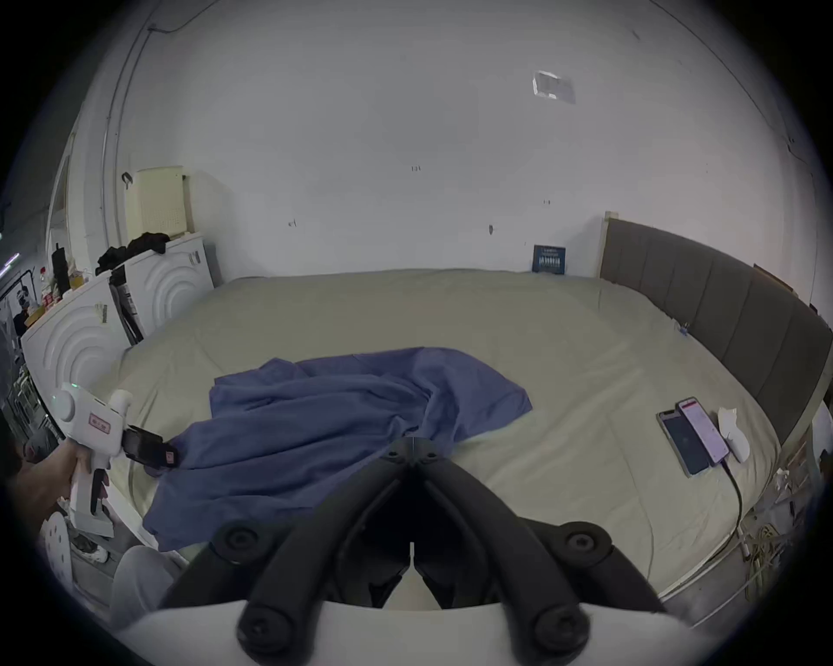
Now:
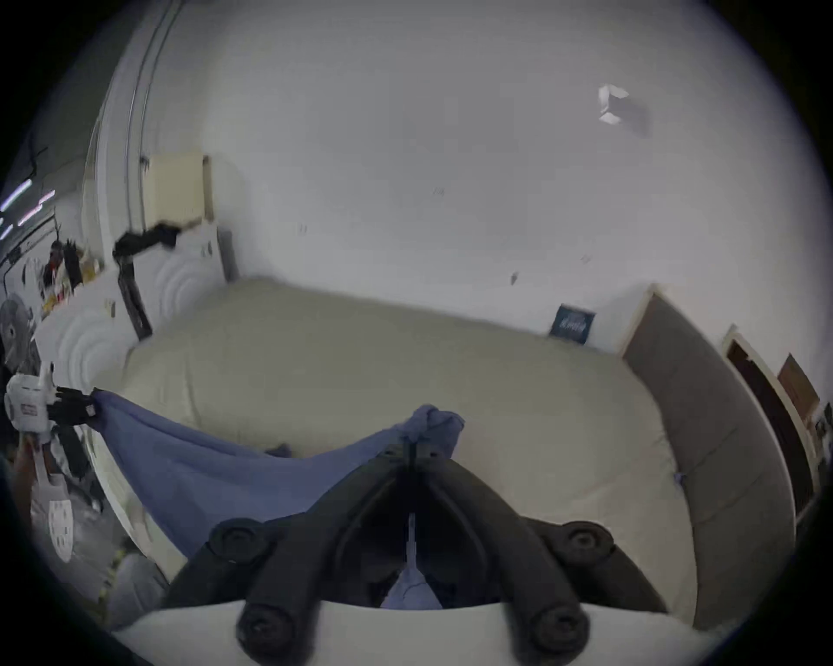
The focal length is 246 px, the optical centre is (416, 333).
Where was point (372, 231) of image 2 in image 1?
[359, 210]
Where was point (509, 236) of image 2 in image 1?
[479, 194]
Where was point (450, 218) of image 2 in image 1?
[427, 187]
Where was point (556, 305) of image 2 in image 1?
[531, 247]
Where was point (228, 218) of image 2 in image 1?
[211, 230]
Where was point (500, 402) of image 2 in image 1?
[514, 305]
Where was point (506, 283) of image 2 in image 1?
[484, 233]
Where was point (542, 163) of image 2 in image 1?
[494, 132]
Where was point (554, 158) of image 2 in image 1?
[502, 126]
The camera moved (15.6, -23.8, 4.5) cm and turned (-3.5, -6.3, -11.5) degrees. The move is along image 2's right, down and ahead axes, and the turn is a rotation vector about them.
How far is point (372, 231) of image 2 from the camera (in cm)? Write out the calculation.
In image 1: (359, 210)
Lens distortion: too large to triangulate
Depth by eye ≈ 97.0 cm
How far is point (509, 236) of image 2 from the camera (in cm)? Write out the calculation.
In image 1: (479, 194)
Lens distortion: too large to triangulate
Depth by eye ≈ 83.9 cm
